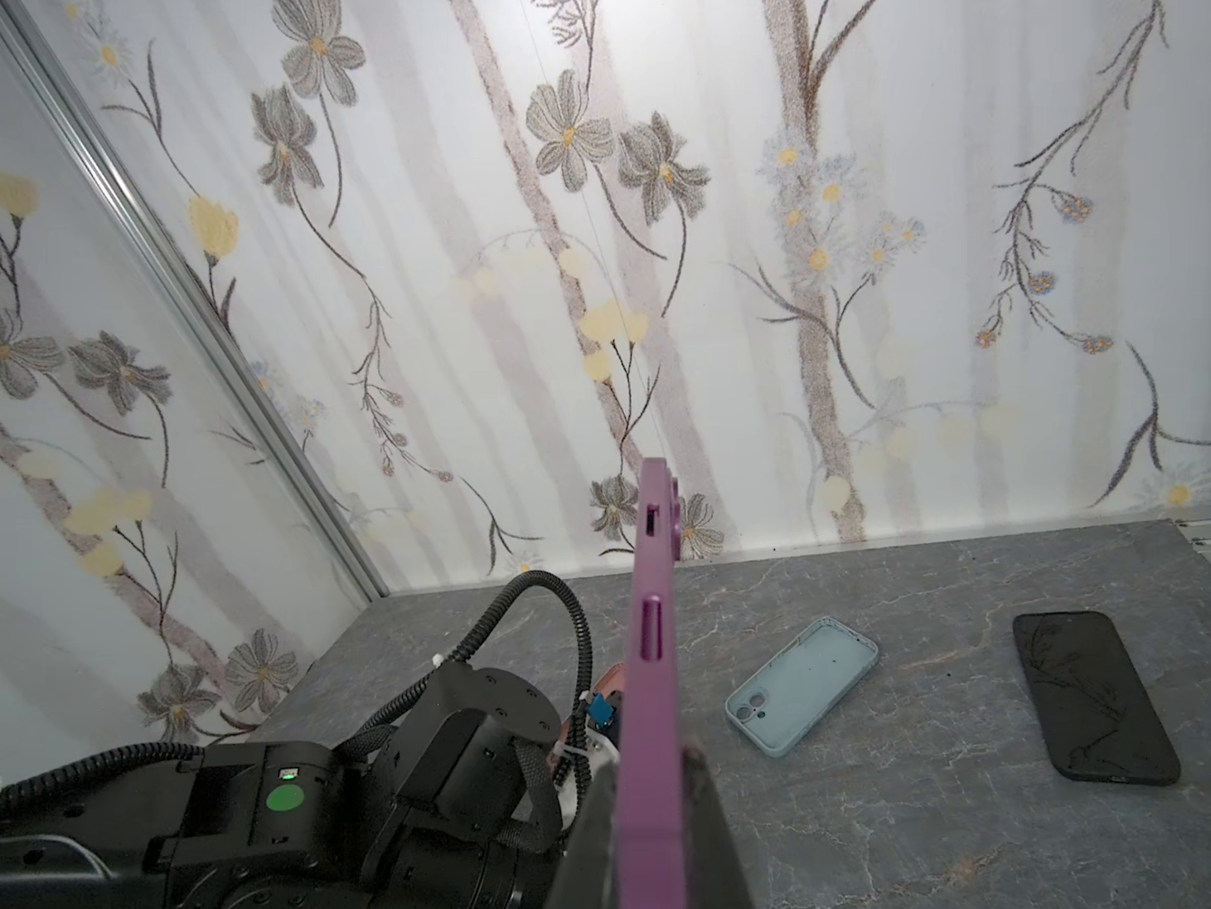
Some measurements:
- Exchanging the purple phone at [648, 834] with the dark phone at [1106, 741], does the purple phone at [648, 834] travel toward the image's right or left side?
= right
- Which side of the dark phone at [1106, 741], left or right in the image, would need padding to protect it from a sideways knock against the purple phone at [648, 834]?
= left
